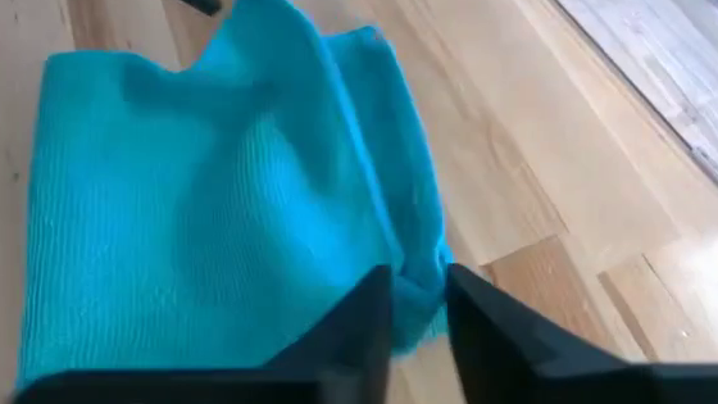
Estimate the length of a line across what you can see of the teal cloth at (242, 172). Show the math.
Real size ≈ 15.8 cm
Endpoints: (29, 190), (429, 158)
Size in the image = √((429 - 29)² + (190 - 158)²) = 401 px
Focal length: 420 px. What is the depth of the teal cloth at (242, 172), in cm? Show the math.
Distance from the camera = focal length × real size / size in the image = 420 × 15.8 / 401 = 16.5 cm
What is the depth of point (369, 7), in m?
0.221
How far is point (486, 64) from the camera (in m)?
0.210
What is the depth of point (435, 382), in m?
0.150
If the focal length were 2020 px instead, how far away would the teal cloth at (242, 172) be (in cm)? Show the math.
Distance from the camera = focal length × real size / size in the image = 2020 × 15.8 / 401 = 79.6 cm
